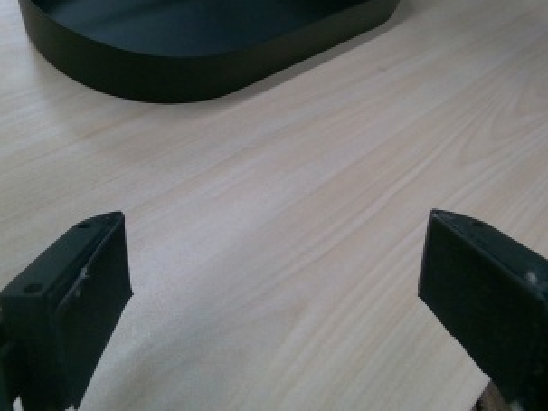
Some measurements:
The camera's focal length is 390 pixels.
[INFO] sensor-to-point at (11,75) distance: 18.2 cm.
[INFO] sensor-to-point at (433,67) distance: 28.5 cm.
[INFO] sensor-to-point at (8,243) distance: 14.0 cm.
[INFO] sensor-to-point at (181,66) distance: 18.3 cm.
[INFO] sensor-to-point at (395,288) distance: 17.7 cm.
[INFO] sensor-to-point at (15,105) distance: 17.3 cm.
[INFO] the point at (179,203) distance to camera: 17.0 cm.
